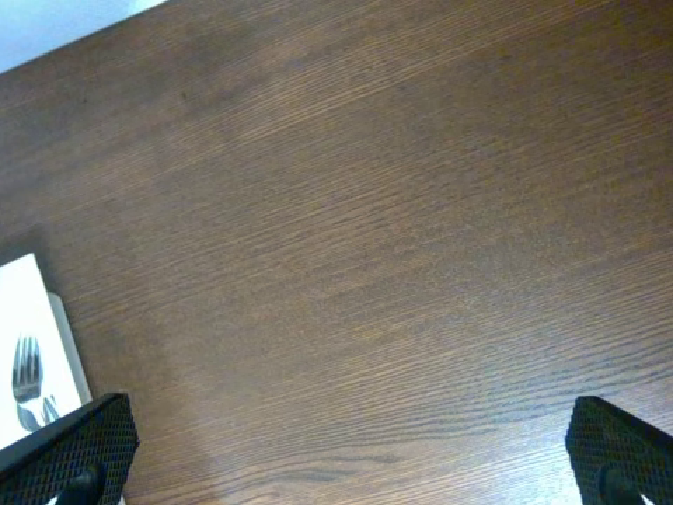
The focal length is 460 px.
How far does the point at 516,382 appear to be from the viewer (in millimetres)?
331

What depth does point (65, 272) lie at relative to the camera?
0.392 metres

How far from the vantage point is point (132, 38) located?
39.7cm

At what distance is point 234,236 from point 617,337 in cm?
29.9

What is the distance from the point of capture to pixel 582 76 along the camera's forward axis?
337mm

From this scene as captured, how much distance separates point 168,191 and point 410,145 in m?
0.202

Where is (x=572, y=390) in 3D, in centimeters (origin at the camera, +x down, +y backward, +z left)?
(10.0, -32.4, -17.2)

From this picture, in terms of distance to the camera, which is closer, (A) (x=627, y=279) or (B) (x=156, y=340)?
(A) (x=627, y=279)

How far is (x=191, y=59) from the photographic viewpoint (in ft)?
1.272

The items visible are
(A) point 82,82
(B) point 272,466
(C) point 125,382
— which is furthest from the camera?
(A) point 82,82

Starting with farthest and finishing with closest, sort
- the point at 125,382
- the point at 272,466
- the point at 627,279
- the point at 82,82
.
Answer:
the point at 82,82
the point at 125,382
the point at 272,466
the point at 627,279

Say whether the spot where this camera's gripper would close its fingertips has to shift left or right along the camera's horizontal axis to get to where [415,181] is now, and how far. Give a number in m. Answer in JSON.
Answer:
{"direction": "right", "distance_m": 0.060}

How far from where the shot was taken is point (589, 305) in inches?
12.85

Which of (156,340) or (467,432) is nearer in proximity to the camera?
(467,432)

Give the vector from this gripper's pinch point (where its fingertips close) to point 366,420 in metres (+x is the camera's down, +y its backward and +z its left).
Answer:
(0.093, -0.251, -0.021)

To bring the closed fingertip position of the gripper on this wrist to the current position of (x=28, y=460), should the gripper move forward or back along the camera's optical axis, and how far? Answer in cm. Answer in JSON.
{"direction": "back", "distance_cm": 2.8}

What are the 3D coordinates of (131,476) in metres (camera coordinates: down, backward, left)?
(0.182, -0.371, 0.167)

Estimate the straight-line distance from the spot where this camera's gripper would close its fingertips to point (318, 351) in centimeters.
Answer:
26.3

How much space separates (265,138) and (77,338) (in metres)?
0.231

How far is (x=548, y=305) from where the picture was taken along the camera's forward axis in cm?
33.1

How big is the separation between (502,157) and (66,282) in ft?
1.225

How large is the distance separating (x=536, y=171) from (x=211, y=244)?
0.261 metres

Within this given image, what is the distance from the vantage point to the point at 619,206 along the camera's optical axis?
1.075ft

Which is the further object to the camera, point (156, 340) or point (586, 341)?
point (156, 340)

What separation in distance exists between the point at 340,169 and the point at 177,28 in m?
0.191

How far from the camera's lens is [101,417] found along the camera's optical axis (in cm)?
8.5

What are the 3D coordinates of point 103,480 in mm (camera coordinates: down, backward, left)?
(42, -85, 43)
